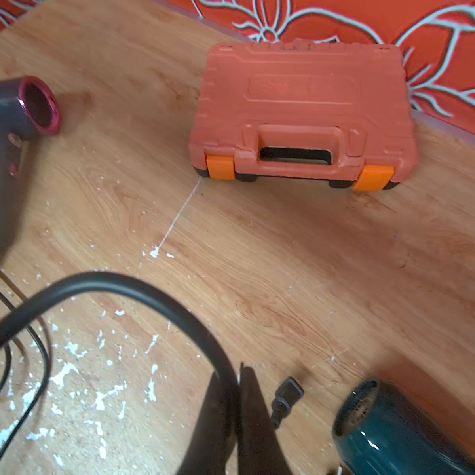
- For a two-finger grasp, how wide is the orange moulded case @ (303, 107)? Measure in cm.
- 25.9 centimetres
